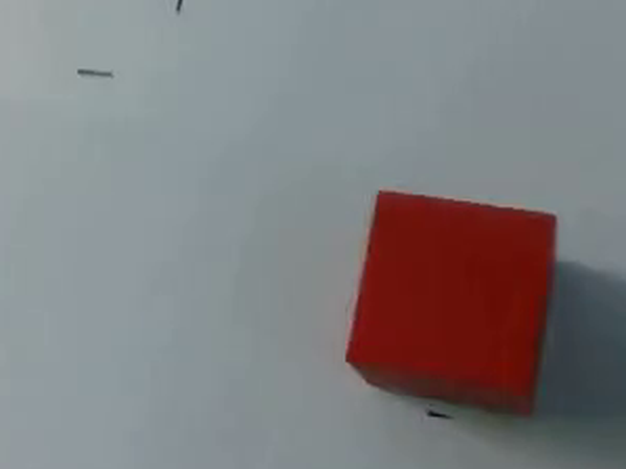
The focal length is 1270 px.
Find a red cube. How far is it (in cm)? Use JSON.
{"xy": [457, 279], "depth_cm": 33.7}
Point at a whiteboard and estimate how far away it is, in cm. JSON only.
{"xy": [618, 13], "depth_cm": 39.6}
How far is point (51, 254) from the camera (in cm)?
42.7
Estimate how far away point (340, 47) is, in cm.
41.6
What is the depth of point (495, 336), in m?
0.332
